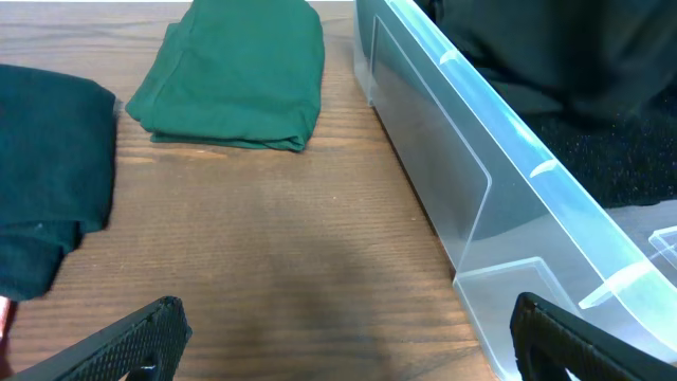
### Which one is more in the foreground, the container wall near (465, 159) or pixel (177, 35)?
The container wall near (465, 159) is nearer.

